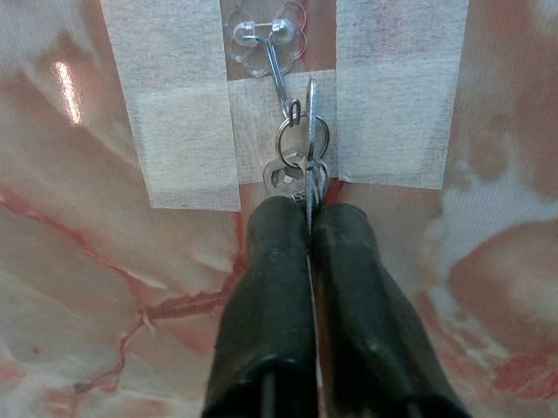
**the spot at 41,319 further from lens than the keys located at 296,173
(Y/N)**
Y

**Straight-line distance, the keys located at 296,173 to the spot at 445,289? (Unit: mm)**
It comes to 73 mm.

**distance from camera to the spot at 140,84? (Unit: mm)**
It's roughly 102 mm from the lens.

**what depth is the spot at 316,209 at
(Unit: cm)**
It's about 11.6 cm away.

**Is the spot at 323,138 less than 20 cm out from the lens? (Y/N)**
Y

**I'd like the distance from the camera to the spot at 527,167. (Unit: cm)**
That's 10.5 cm.

